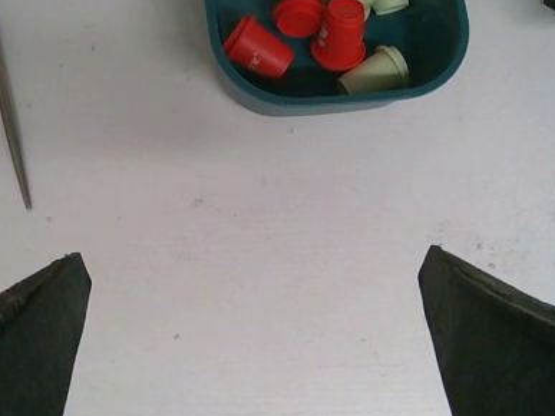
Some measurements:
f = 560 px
The 3D distance between the surface at [70, 346] and the surface at [66, 48] comes to 30.7 cm.
The surface at [70, 346] and the surface at [505, 39] differ in depth, and the closer of them is the surface at [70, 346].
By my estimate, the surface at [39, 10] is 37.6 cm from the camera.
